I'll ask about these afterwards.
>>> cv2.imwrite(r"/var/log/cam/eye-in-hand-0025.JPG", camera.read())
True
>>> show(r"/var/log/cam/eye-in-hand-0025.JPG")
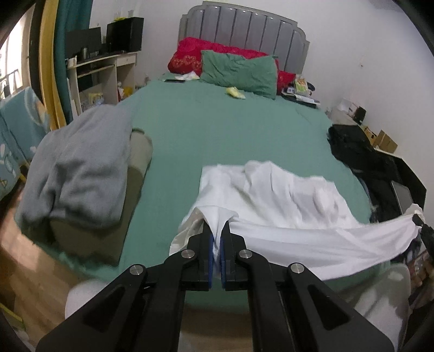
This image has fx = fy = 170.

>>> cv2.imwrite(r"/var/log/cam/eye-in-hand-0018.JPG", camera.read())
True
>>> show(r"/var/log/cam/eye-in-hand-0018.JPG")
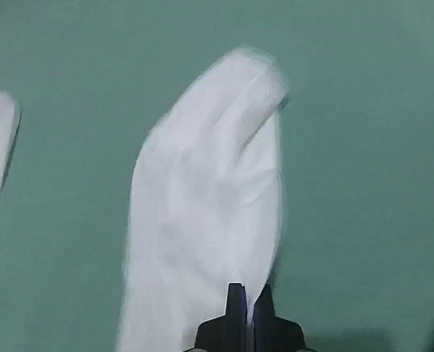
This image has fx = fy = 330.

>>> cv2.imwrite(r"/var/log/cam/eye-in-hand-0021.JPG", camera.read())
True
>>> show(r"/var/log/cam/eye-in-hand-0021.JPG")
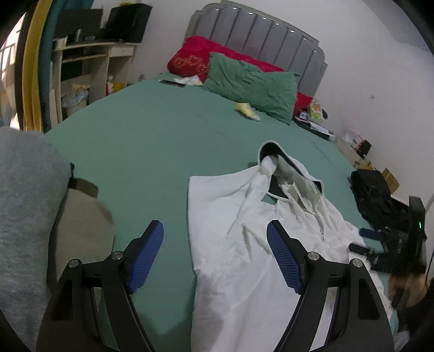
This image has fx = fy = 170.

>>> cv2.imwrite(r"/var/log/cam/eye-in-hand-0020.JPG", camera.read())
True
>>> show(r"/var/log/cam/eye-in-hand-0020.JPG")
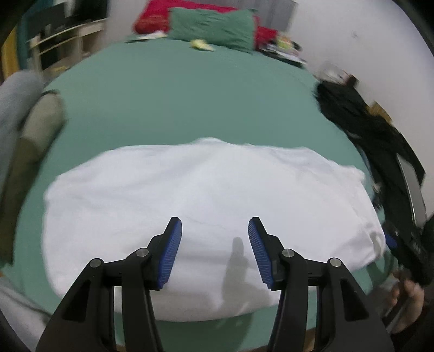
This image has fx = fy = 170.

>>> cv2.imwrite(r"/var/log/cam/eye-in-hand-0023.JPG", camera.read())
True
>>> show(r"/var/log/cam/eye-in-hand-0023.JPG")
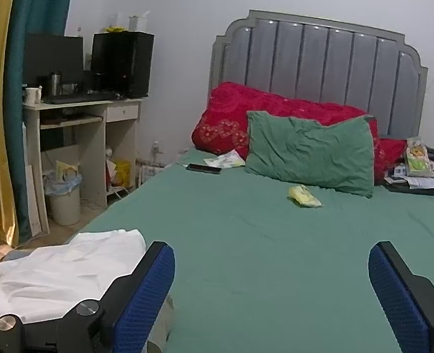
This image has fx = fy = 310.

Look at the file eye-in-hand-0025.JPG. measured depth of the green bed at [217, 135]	57 centimetres.
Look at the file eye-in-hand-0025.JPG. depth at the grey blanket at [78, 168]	16 centimetres.
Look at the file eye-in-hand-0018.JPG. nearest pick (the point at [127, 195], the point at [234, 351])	The point at [234, 351].
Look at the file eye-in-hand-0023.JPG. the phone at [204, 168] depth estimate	145 centimetres.
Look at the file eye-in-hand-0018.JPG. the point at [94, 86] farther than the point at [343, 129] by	7 centimetres.
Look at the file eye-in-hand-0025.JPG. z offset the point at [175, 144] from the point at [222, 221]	39 centimetres.
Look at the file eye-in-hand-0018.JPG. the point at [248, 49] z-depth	28 centimetres.
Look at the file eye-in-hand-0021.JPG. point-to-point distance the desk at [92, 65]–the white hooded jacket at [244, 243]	173 centimetres.
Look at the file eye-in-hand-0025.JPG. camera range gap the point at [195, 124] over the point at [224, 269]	54 centimetres.
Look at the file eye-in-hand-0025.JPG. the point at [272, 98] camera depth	109 centimetres.
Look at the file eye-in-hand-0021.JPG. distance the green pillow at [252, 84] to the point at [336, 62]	134 centimetres.
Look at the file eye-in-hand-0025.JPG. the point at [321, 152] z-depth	63 centimetres.
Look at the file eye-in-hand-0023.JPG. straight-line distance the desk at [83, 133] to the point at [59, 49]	55 centimetres.
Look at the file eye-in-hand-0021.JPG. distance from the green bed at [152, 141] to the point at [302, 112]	120 centimetres.
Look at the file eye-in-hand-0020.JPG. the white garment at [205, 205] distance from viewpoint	15 centimetres.
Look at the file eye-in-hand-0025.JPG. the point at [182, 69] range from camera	122 centimetres.
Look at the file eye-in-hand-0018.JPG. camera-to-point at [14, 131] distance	25 centimetres.
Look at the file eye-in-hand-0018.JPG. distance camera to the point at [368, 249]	15 centimetres.
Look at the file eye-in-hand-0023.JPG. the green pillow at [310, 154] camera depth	134 centimetres.
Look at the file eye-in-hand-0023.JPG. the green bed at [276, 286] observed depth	66 centimetres.
